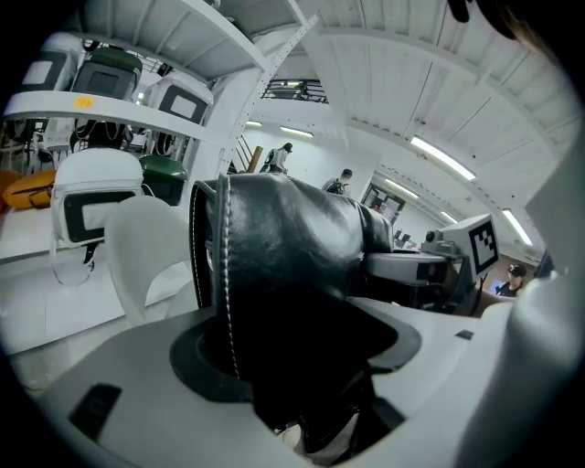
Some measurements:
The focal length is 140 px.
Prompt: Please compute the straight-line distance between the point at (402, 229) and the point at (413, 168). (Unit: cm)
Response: The real-world distance between the point at (402, 229) and the point at (413, 168) is approximately 284cm.

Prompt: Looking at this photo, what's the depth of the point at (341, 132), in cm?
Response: The estimated depth of the point at (341, 132) from the camera is 310cm.

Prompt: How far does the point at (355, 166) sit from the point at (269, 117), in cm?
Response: Measured in 3D, the distance from the point at (269, 117) to the point at (355, 166) is 373cm.

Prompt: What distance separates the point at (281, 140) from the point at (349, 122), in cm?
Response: The Euclidean distance from the point at (281, 140) to the point at (349, 122) measures 272cm.

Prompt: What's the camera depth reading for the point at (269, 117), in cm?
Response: From where the picture was taken, the point at (269, 117) is about 432cm away.

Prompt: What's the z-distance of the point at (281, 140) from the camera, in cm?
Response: The point at (281, 140) lies at roughly 446cm from the camera.

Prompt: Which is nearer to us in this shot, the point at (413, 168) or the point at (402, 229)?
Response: Comparing how far the point at (413, 168) and the point at (402, 229) are from the camera, the nearer is the point at (413, 168).

